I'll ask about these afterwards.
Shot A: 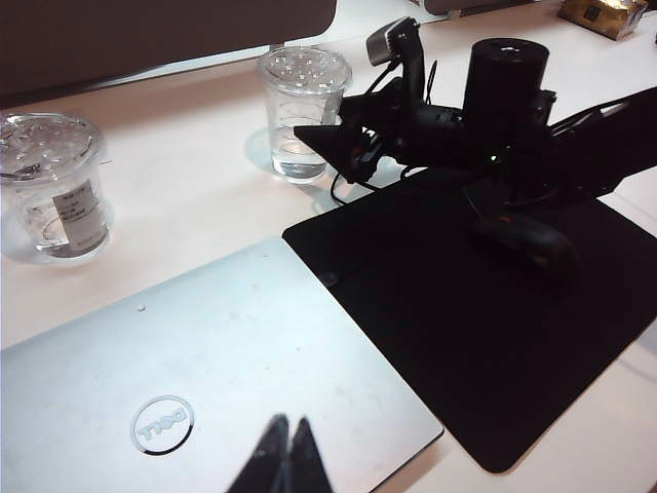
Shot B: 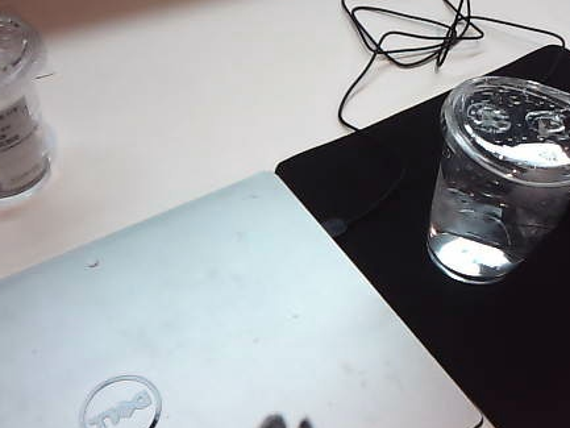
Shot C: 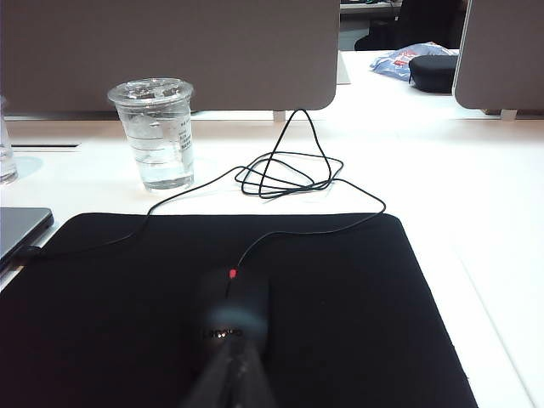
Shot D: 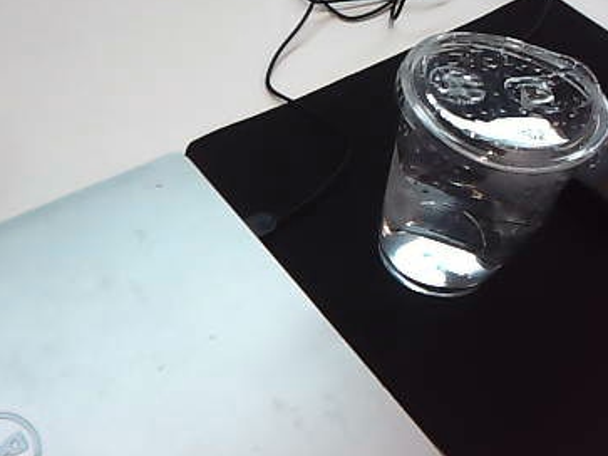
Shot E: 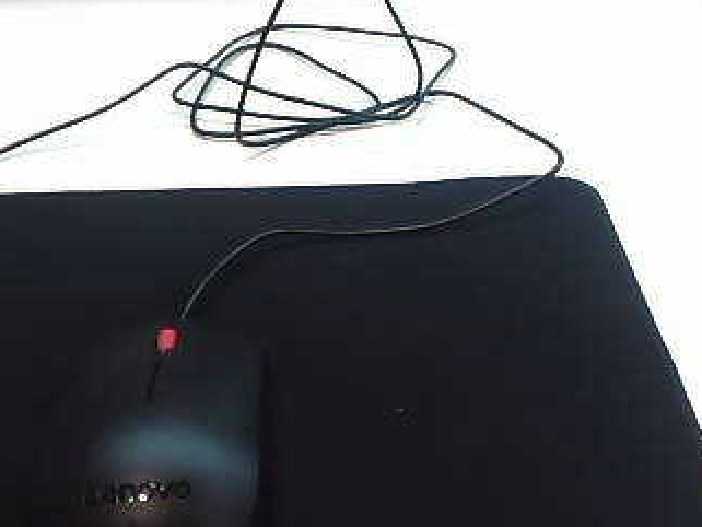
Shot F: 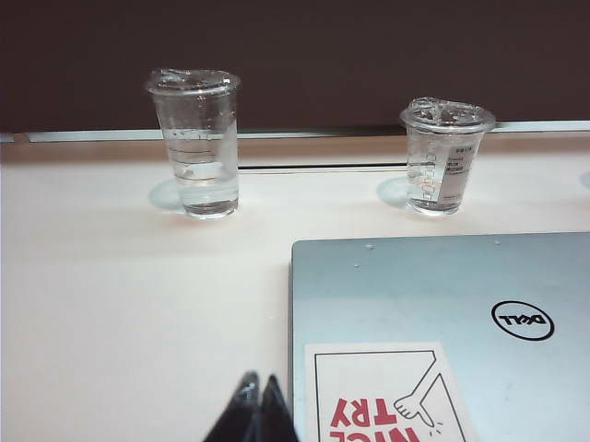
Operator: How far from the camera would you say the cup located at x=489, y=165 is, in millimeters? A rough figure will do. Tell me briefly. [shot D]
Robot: 327 millimetres from the camera.
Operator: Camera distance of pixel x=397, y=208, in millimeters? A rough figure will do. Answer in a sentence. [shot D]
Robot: Pixel x=397, y=208 sits about 390 millimetres away.
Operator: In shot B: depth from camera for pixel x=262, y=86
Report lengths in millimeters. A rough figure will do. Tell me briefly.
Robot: Depth: 545 millimetres.
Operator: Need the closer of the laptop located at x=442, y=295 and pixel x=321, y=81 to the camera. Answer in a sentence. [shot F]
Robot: The laptop located at x=442, y=295 sits closer.
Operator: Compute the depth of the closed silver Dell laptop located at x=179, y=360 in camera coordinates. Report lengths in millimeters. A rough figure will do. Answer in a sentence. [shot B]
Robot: I'd say 349 millimetres.
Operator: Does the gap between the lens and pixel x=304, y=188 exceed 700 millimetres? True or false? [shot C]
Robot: False
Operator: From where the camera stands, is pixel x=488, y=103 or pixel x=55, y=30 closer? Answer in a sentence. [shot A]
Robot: Pixel x=488, y=103 sits closer.
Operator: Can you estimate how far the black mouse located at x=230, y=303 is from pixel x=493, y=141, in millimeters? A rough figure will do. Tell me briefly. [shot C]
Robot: Just about 515 millimetres.
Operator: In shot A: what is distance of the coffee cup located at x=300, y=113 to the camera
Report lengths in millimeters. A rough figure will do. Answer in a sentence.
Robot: It's about 467 millimetres away.
